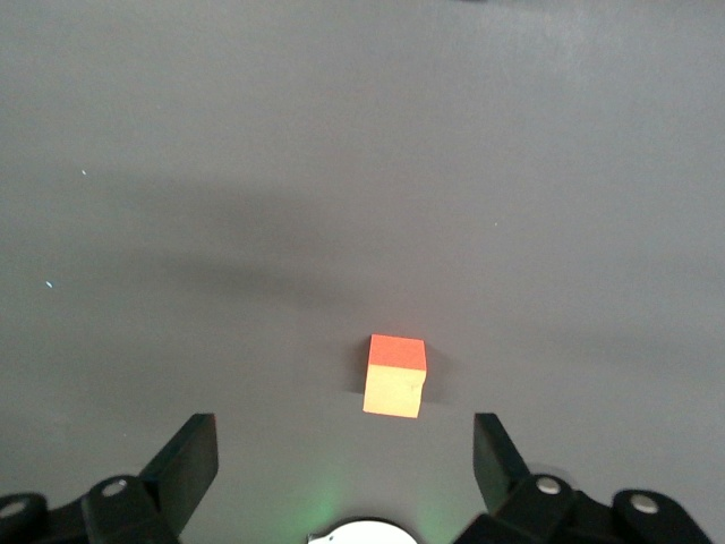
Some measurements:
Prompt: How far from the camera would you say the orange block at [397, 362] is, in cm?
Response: 46.1 centimetres

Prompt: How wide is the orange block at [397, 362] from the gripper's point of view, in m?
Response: 0.060 metres

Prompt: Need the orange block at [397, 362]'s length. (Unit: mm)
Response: 85 millimetres

